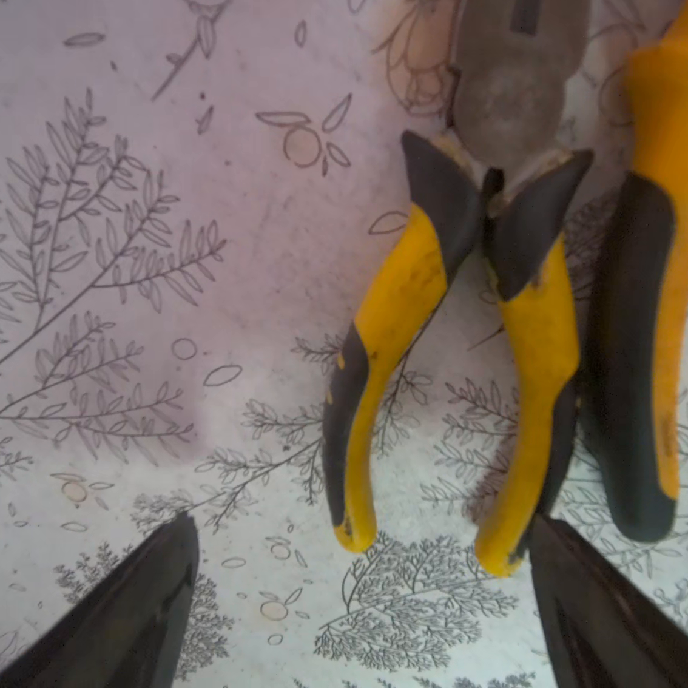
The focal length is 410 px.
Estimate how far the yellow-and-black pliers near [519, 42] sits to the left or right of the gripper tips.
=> 25 millimeters right
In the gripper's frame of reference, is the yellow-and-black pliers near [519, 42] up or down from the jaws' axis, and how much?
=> 95 millimeters up
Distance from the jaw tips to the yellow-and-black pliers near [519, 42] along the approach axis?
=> about 14 millimeters
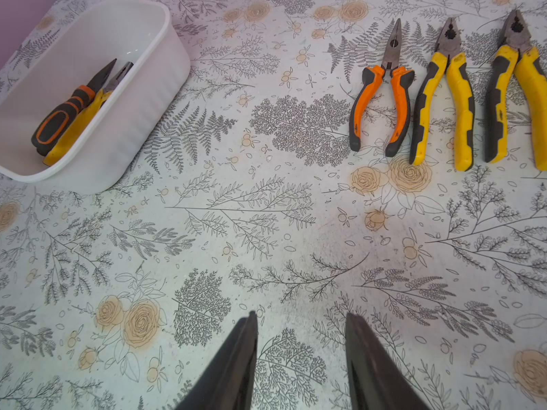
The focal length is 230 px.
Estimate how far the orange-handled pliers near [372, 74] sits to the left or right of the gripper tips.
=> 78 millimeters right
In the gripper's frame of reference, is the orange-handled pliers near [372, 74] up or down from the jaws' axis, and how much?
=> 91 millimeters up
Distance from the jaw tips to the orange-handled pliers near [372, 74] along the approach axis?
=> about 217 millimeters
